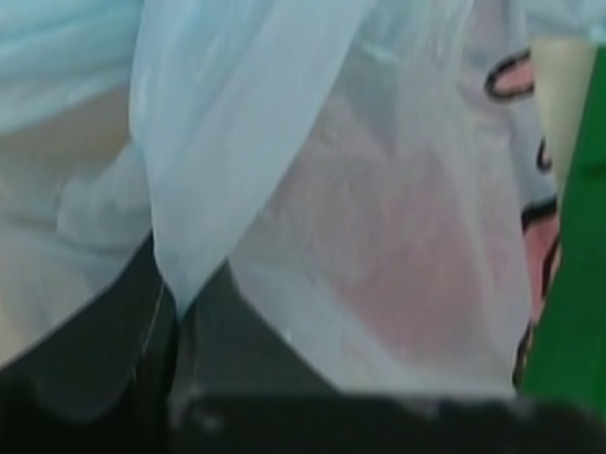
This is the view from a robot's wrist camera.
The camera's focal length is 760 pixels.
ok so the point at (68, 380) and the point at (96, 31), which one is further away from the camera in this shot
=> The point at (96, 31) is the more distant one.
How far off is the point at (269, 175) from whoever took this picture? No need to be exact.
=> About 5 inches.
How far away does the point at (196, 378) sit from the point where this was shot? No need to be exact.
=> Estimated at 3 inches.
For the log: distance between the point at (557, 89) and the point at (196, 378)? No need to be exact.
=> Looks like 12 inches.
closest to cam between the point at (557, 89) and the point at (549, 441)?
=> The point at (549, 441).
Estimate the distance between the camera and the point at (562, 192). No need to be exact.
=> It's roughly 13 inches from the lens.
